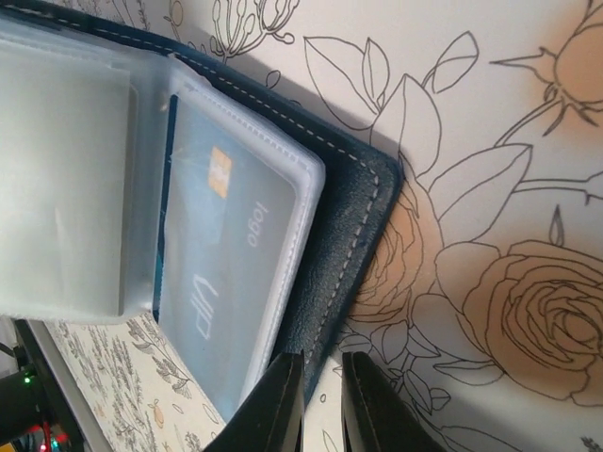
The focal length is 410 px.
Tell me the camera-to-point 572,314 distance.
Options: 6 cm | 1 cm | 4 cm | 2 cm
6 cm
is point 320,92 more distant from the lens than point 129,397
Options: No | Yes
No
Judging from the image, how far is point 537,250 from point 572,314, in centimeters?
1 cm
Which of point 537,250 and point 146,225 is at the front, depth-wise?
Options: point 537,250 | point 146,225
point 537,250
